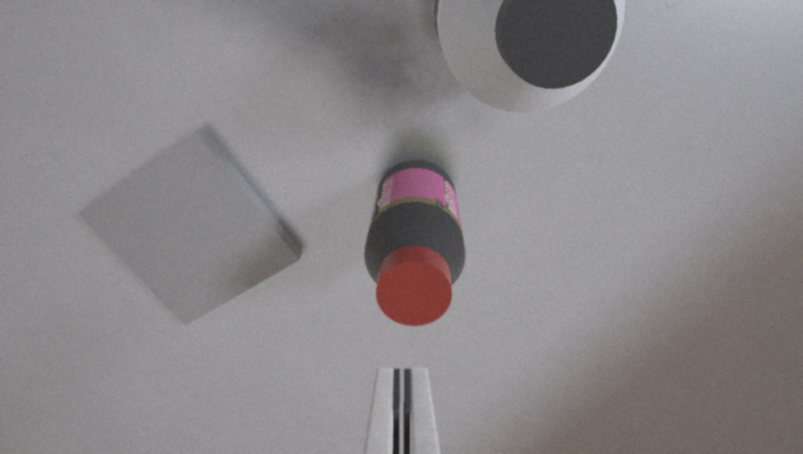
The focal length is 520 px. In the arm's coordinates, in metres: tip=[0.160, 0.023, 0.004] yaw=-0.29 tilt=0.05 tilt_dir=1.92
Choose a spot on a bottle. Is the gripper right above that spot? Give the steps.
Bottle: at (415, 242)
Going straight down, the gripper lands at: (407, 276)
Gap right in the picture: about 0.003 m
Gap up in the picture: about 0.007 m
Picture right, in the arm's axes = (cos(yaw), sin(yaw)) = (cos(-0.29), sin(-0.29)) = (0.958, -0.286)
Picture up, in the arm's axes = (-sin(yaw), cos(yaw)) = (0.286, 0.958)
Move = gap right * picture right + gap up * picture up = 0.003 * (0.958, -0.286) + 0.007 * (0.286, 0.958) = (0.005, 0.006) m
Goal = tip + move = (0.160, 0.023) + (0.005, 0.006) = (0.165, 0.029) m
Distance to move = sqrt(0.005^2 + 0.006^2) = 0.008 m
Lined up (within 0.02 m)? 0.008 < 0.02, so yes
